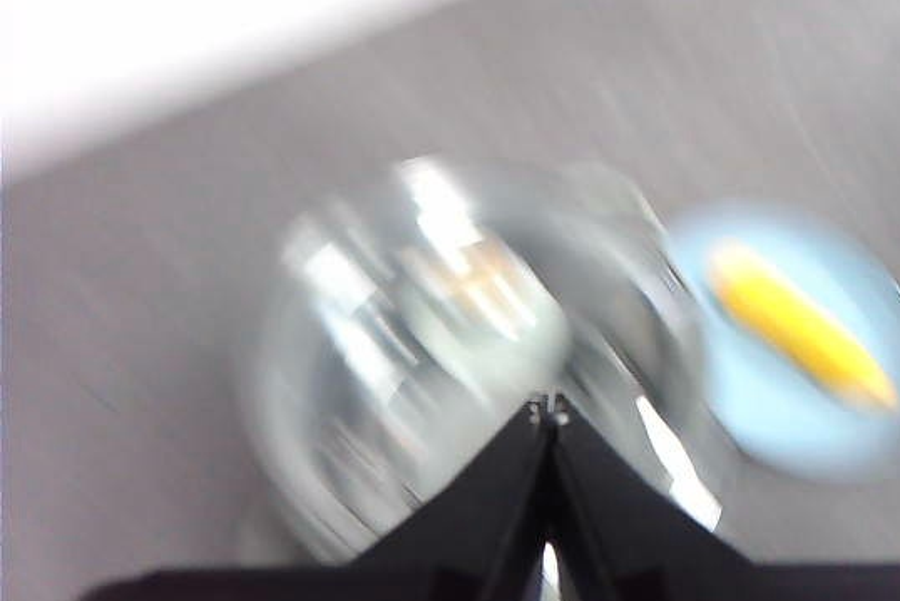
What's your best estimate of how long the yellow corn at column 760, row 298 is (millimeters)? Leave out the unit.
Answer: 173
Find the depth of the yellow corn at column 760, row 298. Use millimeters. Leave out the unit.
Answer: 563
